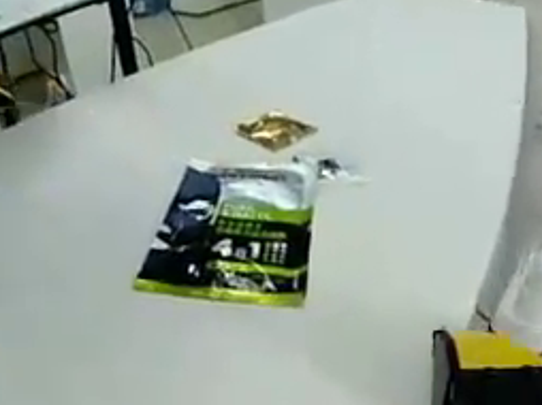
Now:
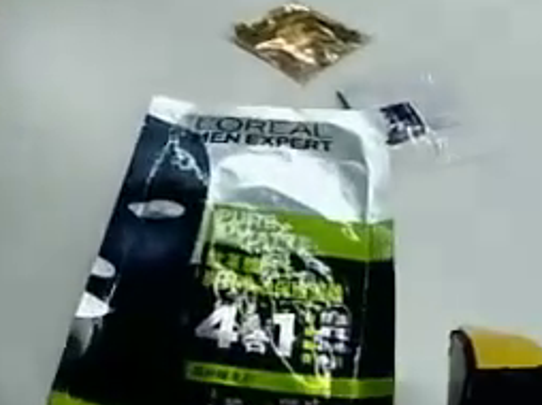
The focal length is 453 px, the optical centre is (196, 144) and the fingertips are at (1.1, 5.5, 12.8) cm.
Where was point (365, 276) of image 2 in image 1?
[297, 229]
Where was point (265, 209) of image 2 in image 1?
[248, 204]
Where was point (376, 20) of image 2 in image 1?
[325, 117]
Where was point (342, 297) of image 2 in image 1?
[285, 237]
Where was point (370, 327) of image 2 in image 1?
[297, 248]
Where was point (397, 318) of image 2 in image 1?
[311, 245]
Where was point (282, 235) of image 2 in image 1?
[256, 214]
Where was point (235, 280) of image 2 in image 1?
[231, 231]
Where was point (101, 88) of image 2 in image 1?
[158, 156]
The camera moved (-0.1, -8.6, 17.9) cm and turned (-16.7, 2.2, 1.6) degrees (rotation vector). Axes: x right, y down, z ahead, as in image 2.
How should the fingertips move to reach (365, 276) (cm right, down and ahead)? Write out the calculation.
Match in image 1: (297, 229)
Lens distortion: large, but it mostly cancels out here
Without the rotation = (297, 229) rotated by (16.7, -2.2, -1.6) degrees = (278, 93)
Shift in y = 93 - 276 = -183 px
Pixels from centre = 93 - 144 = -51 px
Depth = (focal length · move down - pixels from centre · move ahead) / shift = (453 · (-8.6) - (-51) · 17.9) / (-183) = (-3895.8 - (-912.9)) / (-183) = -2982.9 / (-183) = 16.3 cm
Right of the camera ≈ 6.6 cm
Down from the camera ≈ 5.2 cm
From the fingertips = (right, down, depth) - fingertips = (6.6, 5.2, 16.3) - (1.1, 5.5, 12.8) = (5.5, -0.3, 3.5) cm
If I closed now, would that point be between the fingertips? no
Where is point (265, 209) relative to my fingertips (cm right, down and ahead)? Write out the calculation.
Match in image 1: (248, 204)
Lens distortion: small
Without the rotation = (248, 204) rotated by (16.7, -2.2, -1.6) degrees = (230, 70)
Shift in y = 70 - 209 = -139 px
Pixels from centre = 70 - 144 = -74 px
Depth = (focal length · move down - pixels from centre · move ahead) / shift = (453 · (-8.6) - (-74) · 17.9) / (-139) = (-3895.8 - (-1324.6)) / (-139) = -2571.2 / (-139) = 18.5 cm
Right of the camera = (x - centre x) · depth / focal length = (265 - 196) · 18.5 / 453 = 2.8 cm
Down from the camera = (y - centre y) · depth / focal length = (209 - 144) · 18.5 / 453 = 2.7 cm
From the fingertips = (right, down, depth) - fingertips = (2.8, 2.7, 18.5) - (1.1, 5.5, 12.8) = (1.7, -2.8, 5.7) cm
If I closed now, would that point be between the fingertips? no
